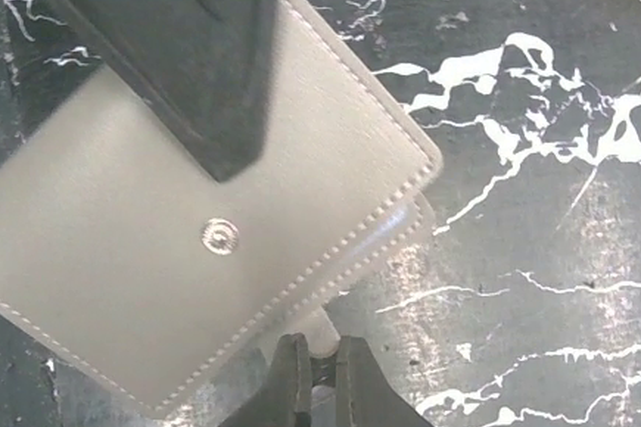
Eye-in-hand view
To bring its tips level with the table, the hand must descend 10.7cm.
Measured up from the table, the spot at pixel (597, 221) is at 0.0cm.
